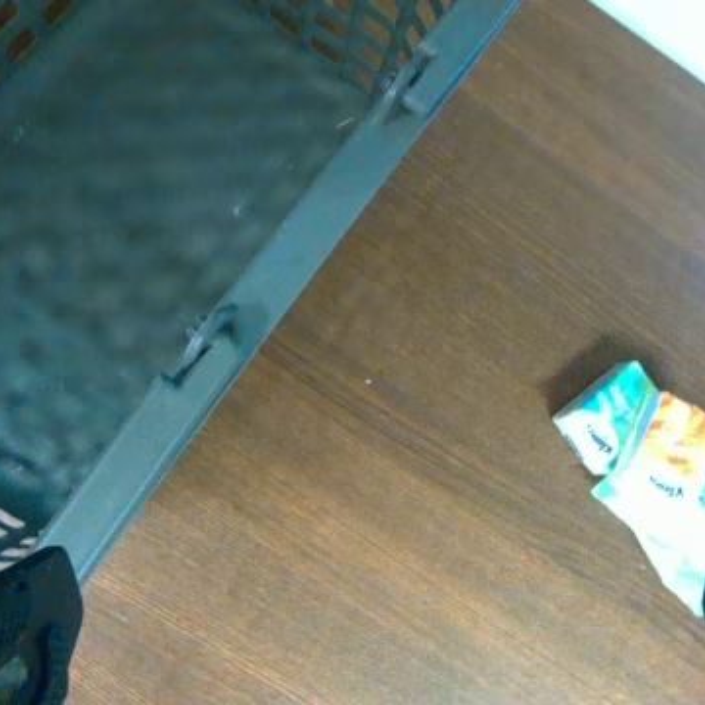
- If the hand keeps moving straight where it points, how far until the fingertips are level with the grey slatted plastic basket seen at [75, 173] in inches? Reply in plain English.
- Estimated 14.3 inches.
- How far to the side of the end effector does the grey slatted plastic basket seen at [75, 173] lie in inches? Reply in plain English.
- 8.5 inches left to line up with the grey slatted plastic basket seen at [75, 173].
